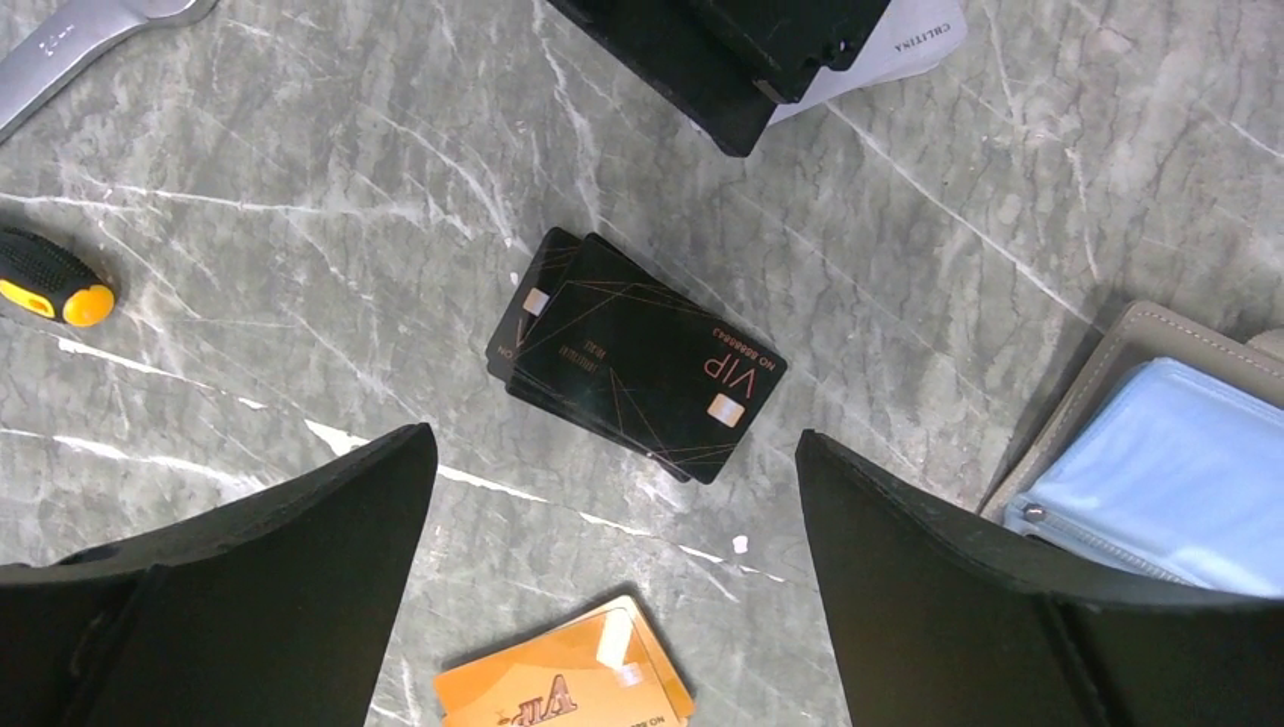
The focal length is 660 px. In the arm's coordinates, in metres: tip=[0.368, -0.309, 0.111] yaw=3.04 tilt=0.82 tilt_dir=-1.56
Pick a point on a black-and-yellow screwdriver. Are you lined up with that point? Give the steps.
Black-and-yellow screwdriver: at (50, 283)
Going straight down, the gripper lands at: (652, 399)
Offset right in the image ≈ -0.221 m
Offset up in the image ≈ 0.040 m
Image right, in the arm's axes = (cos(yaw), sin(yaw)) = (cos(3.04), sin(3.04)) = (-0.995, 0.101)
Image up, in the arm's axes = (-sin(yaw), cos(yaw)) = (-0.101, -0.995)
Move = offset right × image right + offset up × image up = -0.221 × (-0.995, 0.101) + 0.040 × (-0.101, -0.995) = (0.216, -0.062) m
Goal = tip + move = (0.368, -0.309) + (0.216, -0.062) = (0.584, -0.371) m
Distance to move = √(0.216² + (-0.062)²) = 0.225 m
Lined up (within 0.02 m)? 0.225 ≥ 0.02, so no
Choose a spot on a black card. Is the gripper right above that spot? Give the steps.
Black card: at (635, 355)
Going straight down, the gripper lands at: (652, 399)
Offset right in the image ≈ -0.007 m
Offset up in the image ≈ 0.016 m
Image right, in the arm's axes = (cos(yaw), sin(yaw)) = (cos(3.04), sin(3.04)) = (-0.995, 0.101)
Image up, in the arm's axes = (-sin(yaw), cos(yaw)) = (-0.101, -0.995)
Move = offset right × image right + offset up × image up = -0.007 × (-0.995, 0.101) + 0.016 × (-0.101, -0.995) = (0.005, -0.017) m
Goal = tip + move = (0.368, -0.309) + (0.005, -0.017) = (0.373, -0.326) m
Distance to move = √(0.005² + (-0.017)²) = 0.018 m
Lined up (within 0.02 m)? 0.018 < 0.02, so yes
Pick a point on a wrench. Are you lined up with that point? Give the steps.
Wrench: at (64, 46)
Going straight down, the gripper lands at: (652, 399)
Offset right in the image ≈ -0.221 m
Offset up in the image ≈ 0.128 m
Image right, in the arm's axes = (cos(yaw), sin(yaw)) = (cos(3.04), sin(3.04)) = (-0.995, 0.101)
Image up, in the arm's axes = (-sin(yaw), cos(yaw)) = (-0.101, -0.995)
Move = offset right × image right + offset up × image up = -0.221 × (-0.995, 0.101) + 0.128 × (-0.101, -0.995) = (0.207, -0.150) m
Goal = tip + move = (0.368, -0.309) + (0.207, -0.150) = (0.575, -0.459) m
Distance to move = √(0.207² + (-0.150)²) = 0.256 m
Lined up (within 0.02 m)? 0.256 ≥ 0.02, so no
